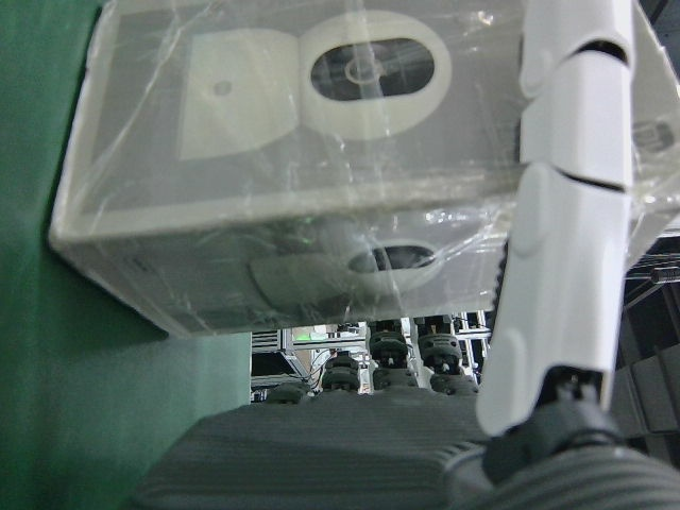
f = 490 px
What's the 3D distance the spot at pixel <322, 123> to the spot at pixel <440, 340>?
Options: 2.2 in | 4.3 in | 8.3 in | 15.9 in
4.3 in
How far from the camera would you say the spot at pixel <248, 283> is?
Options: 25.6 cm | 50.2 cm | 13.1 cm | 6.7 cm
13.1 cm
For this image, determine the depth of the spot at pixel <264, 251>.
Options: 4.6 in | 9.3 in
4.6 in
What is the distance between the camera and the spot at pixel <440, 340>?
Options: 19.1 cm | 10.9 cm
19.1 cm
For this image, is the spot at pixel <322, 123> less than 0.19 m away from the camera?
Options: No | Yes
Yes
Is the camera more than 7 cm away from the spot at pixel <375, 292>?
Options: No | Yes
Yes
